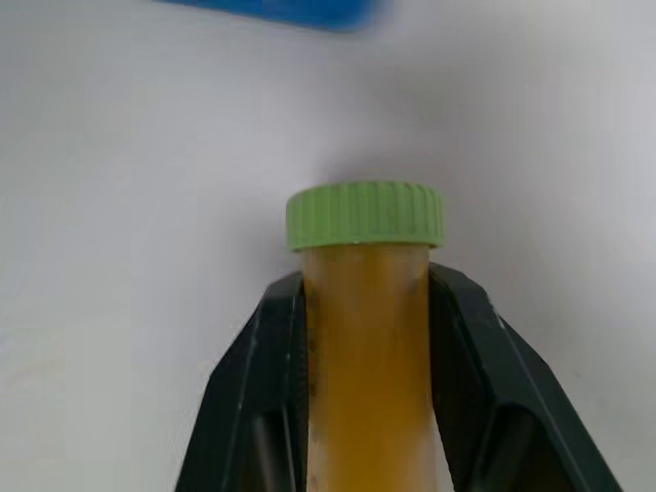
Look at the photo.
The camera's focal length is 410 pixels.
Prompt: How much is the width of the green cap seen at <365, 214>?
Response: 1.2 cm

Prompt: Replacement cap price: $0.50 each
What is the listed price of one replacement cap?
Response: $0.50

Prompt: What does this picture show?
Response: It shows a green-capped tube with an orange-yellow body between my two black gripper fingers, over a whitish surface.

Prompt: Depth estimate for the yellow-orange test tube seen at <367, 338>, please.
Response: 7.7 cm

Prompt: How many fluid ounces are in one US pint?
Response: There are 16 US fluid ounces in one US pint.

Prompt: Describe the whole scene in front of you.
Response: My black gripper fingers are on either side of a tube with a ridged green cap and an orange-yellow body. Behind it is a plain, whitish surface with soft shadows. Part of a blurry blue object shows at the top edge of the view.

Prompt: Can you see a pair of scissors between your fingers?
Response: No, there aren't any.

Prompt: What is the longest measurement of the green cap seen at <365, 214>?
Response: 3.3 cm

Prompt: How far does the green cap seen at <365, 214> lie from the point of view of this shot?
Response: 7.6 cm

